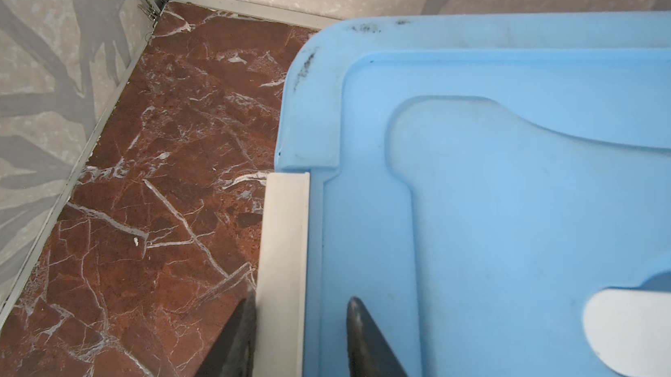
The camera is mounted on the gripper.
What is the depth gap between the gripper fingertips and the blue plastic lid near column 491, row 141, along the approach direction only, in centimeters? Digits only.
4.0

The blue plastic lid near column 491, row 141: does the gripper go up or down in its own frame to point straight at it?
up

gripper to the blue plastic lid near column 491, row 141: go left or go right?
right

